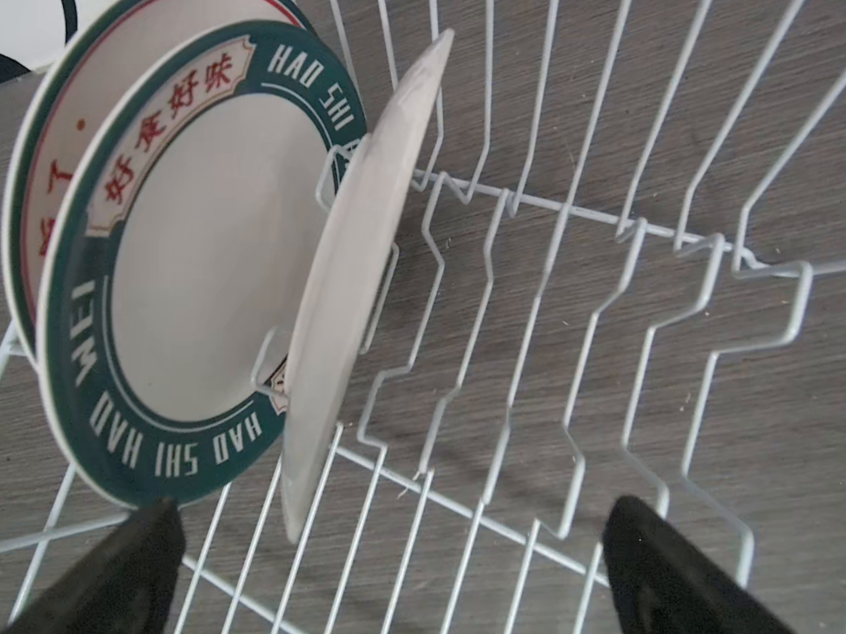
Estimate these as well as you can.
the teal-banded plate seen at (174,268) fingertip range - 11.3 centimetres
the red-lettered plate seen at (49,154) lateral side relative to the gripper - Left
gripper approach distance the red-lettered plate seen at (49,154) - 6.8 centimetres
